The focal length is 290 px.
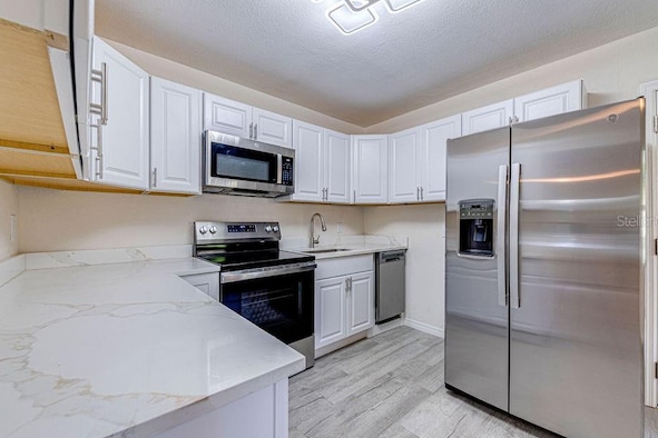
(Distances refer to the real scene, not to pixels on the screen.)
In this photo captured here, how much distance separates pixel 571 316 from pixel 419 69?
2026mm

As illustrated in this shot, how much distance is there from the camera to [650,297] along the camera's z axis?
1.92 meters

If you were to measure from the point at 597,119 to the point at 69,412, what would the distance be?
85.4 inches

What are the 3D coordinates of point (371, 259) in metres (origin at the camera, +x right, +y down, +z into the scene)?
(0.43, 0.41, 2.96)

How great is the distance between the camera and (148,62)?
224 centimetres

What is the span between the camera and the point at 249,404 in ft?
1.95

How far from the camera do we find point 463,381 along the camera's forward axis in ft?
6.40

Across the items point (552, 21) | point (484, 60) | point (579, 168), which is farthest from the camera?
point (484, 60)

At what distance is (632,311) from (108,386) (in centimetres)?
203

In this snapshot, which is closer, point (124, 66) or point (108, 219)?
point (124, 66)

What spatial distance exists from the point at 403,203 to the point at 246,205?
1.63m

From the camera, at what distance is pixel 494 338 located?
1.79 m

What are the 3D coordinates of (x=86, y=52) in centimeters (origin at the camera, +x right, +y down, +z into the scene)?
(-32, -22, 39)

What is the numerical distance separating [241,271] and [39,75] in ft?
5.31

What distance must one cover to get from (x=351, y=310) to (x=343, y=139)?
176 cm

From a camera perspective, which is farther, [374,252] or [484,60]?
[374,252]

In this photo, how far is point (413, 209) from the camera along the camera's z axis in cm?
330

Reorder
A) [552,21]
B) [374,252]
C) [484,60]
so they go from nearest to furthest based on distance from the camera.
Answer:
[552,21]
[484,60]
[374,252]

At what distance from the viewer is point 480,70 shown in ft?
8.03

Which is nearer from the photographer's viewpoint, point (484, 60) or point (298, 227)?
point (484, 60)

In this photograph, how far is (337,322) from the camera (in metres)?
2.63

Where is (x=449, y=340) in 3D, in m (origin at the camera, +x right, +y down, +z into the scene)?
(0.84, 0.85, 2.03)

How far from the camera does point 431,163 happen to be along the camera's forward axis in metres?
2.79
